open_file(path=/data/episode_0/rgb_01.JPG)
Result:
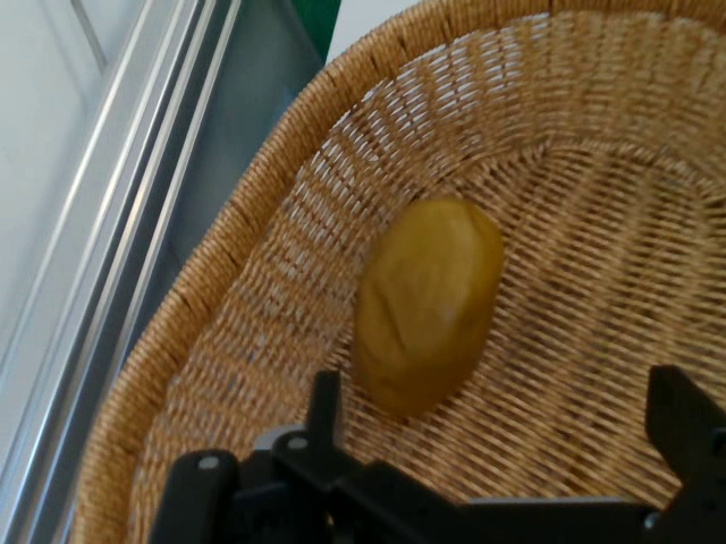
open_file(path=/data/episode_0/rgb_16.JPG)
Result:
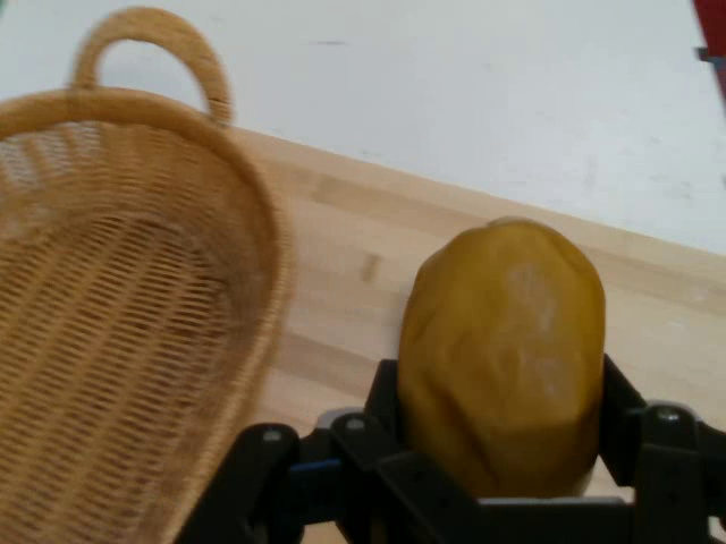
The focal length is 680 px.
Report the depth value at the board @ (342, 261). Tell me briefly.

Around 454 mm.

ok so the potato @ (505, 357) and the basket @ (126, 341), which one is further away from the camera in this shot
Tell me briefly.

The farther one is the basket.

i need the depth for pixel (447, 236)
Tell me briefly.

461 mm, roughly.

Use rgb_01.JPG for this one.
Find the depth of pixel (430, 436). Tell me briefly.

Its depth is about 294 mm.

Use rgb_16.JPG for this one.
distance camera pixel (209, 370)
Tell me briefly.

About 397 mm.

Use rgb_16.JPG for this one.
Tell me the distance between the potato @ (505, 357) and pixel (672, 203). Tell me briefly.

Just about 380 mm.

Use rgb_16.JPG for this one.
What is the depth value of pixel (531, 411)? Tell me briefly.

Pixel (531, 411) sits about 144 mm away.

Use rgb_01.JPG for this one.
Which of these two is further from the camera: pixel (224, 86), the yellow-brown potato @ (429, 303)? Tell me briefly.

That would be pixel (224, 86).

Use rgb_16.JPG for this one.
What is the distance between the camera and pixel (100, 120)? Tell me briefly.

Roughly 429 mm.

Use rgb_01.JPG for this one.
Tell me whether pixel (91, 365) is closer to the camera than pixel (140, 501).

no

